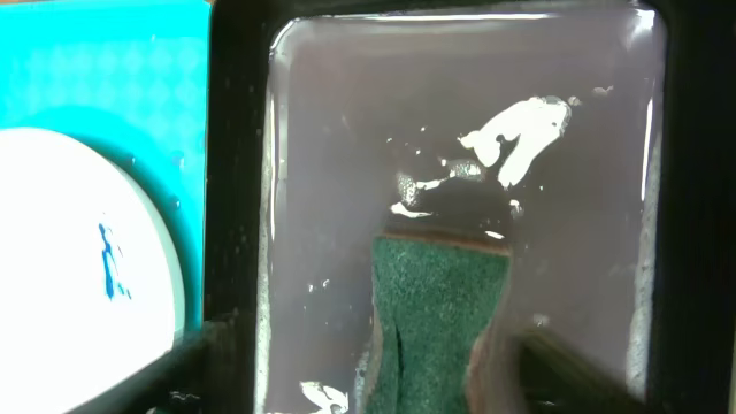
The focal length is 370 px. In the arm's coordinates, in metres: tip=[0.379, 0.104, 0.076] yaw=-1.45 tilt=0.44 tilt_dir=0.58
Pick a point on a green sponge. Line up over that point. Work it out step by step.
Green sponge: at (441, 275)
Where the gripper would land: (393, 287)
Gap right in the image: about 0.018 m
Gap up in the image: about 0.006 m
Image right, in the arm's axes = (cos(yaw), sin(yaw)) = (cos(-1.45), sin(-1.45)) = (0.121, -0.993)
Image up, in the arm's axes = (-sin(yaw), cos(yaw)) = (0.993, 0.121)
Move = gap right * image right + gap up * image up = 0.018 * (0.121, -0.993) + 0.006 * (0.993, 0.121) = (0.008, -0.017) m
Target = tip + move = (0.379, 0.104) + (0.008, -0.017) = (0.387, 0.087) m
Distance to move = sqrt(0.008^2 + (-0.017)^2) = 0.019 m
Lined up before moving (within 0.02 m)? 0.019 < 0.02, so yes
